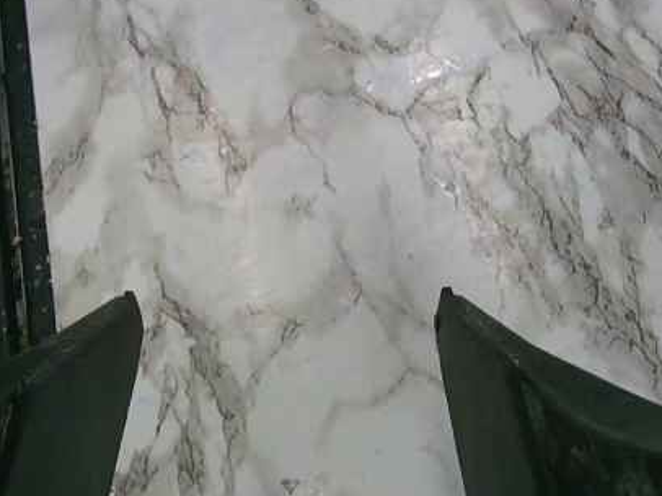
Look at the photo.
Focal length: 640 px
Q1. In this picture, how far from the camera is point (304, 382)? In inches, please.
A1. About 11.8 inches.

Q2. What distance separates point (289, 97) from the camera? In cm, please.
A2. About 33.1 centimetres.

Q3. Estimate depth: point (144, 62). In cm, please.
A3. About 35.5 centimetres.

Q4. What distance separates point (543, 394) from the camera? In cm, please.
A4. About 9.0 centimetres.

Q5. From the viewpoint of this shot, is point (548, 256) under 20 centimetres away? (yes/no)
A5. No.

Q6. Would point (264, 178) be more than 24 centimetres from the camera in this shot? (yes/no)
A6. Yes.

